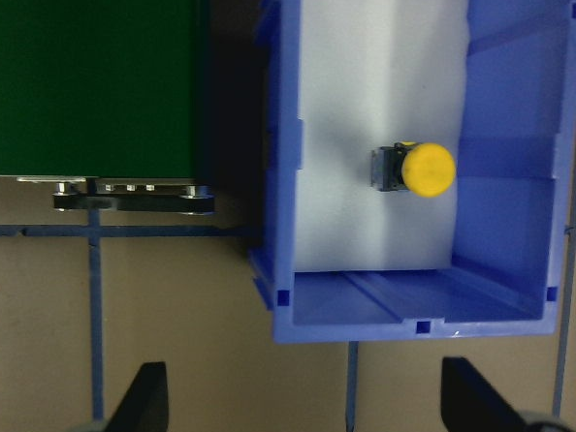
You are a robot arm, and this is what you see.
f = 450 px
Prompt: Give the lateral move that would center the gripper on the blue bin seen at [499, 288].
Response: right by 16.9 centimetres

Prompt: Work out how far the yellow button seen at [428, 169] is from the camera's viewpoint.
Response: 31.6 centimetres

Prompt: Estimate how much forward motion is left before the fingertips draw even with the blue bin seen at [499, 288].
Response: 19.1 centimetres

Prompt: In the left-right direction, how far is the yellow button seen at [428, 169] from the fingers?
Response: right by 10.0 centimetres

